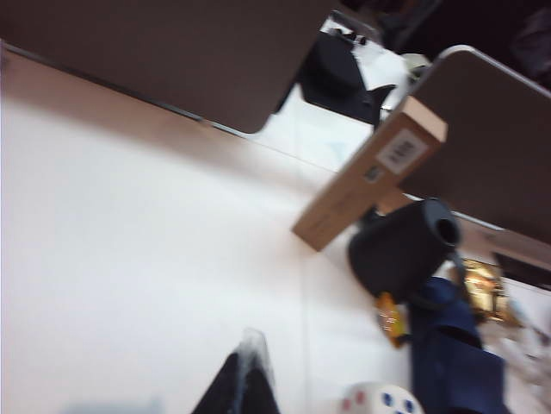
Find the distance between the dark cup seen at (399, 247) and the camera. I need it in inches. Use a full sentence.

The scene depth at the dark cup seen at (399, 247) is 24.8 in.

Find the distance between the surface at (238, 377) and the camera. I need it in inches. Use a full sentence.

From where the picture was taken, the surface at (238, 377) is about 3.4 in away.

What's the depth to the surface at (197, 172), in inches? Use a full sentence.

The estimated depth of the surface at (197, 172) from the camera is 26.3 in.

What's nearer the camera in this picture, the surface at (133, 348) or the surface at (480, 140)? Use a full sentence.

Of the surface at (133, 348) and the surface at (480, 140), the camera is closer to the surface at (133, 348).

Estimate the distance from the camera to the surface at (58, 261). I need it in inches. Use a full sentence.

The estimated depth of the surface at (58, 261) from the camera is 19.2 in.

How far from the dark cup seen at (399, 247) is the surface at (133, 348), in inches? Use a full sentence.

The dark cup seen at (399, 247) lies at a distance from the surface at (133, 348) of about 16.2 in.

